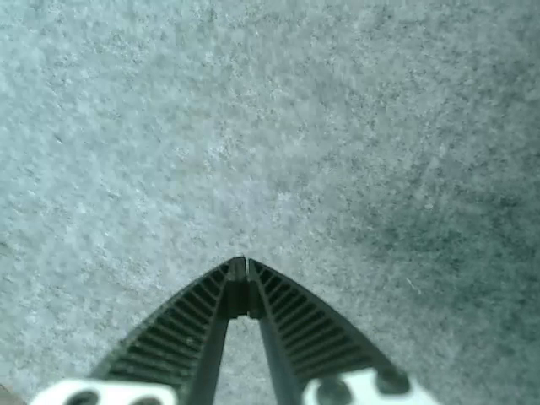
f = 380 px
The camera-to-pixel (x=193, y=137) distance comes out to 9 inches.
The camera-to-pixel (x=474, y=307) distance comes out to 7 inches.
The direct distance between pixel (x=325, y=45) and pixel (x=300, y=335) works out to 7 inches.
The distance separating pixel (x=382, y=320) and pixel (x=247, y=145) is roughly 5 inches.
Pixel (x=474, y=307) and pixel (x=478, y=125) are 4 inches apart.
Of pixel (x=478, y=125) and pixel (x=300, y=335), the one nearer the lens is pixel (x=300, y=335).
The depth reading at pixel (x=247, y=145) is 9 inches.
